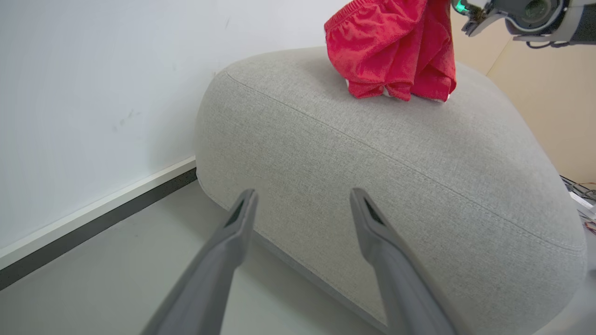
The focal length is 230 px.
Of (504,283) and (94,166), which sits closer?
(504,283)

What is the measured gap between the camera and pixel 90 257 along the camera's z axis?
39.3cm

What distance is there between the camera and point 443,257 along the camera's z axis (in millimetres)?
235

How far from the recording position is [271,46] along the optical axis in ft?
1.920

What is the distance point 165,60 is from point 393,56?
1.198ft

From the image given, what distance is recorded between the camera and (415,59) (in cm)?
27.2

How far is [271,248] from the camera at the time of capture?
407 millimetres

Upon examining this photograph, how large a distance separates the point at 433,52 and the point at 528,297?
0.962 ft

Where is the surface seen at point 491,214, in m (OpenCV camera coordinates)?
(0.196, 0.037, 0.222)

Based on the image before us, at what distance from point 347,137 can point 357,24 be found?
13.6 centimetres

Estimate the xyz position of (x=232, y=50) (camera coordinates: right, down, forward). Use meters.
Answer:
(-0.142, -0.279, 0.492)

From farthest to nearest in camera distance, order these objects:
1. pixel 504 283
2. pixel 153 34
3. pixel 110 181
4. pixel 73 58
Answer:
pixel 110 181, pixel 153 34, pixel 73 58, pixel 504 283

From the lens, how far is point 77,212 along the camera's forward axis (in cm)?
37.4

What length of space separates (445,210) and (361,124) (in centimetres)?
13.0

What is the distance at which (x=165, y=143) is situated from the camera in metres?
0.469

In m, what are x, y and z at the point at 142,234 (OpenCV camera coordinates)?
(-0.314, 0.115, 0.452)

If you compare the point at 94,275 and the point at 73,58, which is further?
the point at 94,275

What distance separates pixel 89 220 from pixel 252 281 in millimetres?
315

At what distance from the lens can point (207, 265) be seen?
2.65 inches

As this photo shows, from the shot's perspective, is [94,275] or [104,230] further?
[104,230]

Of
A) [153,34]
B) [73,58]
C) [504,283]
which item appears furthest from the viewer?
[153,34]

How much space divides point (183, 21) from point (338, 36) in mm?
274

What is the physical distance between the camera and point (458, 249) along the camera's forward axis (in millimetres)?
228
